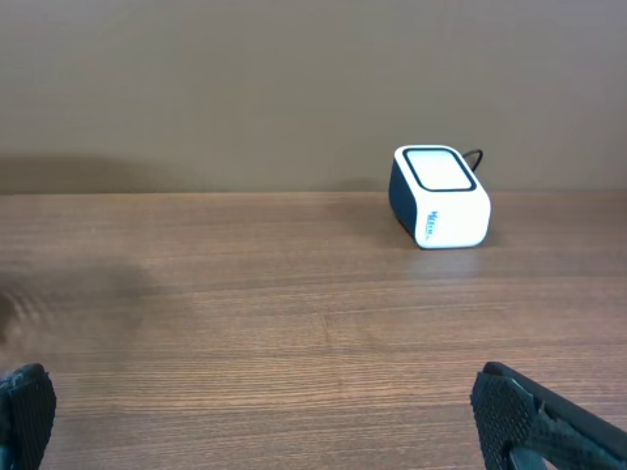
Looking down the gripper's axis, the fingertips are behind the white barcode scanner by 14.5 inches.
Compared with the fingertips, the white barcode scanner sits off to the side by 7.7 inches to the right.
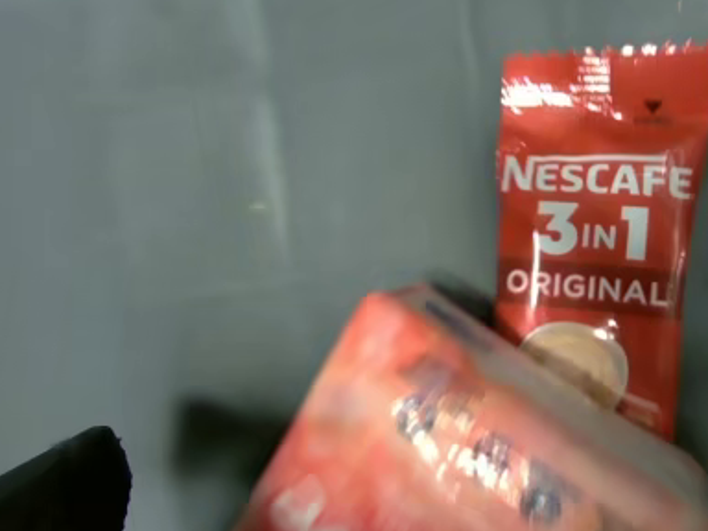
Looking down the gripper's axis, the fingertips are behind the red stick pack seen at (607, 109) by 1.3 inches.
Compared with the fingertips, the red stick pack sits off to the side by 1.3 inches to the right.
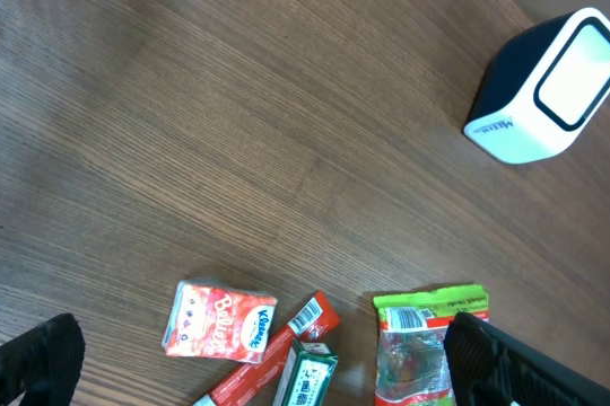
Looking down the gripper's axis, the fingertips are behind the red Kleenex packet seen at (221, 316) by 5.0 inches.
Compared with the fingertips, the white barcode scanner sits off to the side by 10.1 inches to the right.
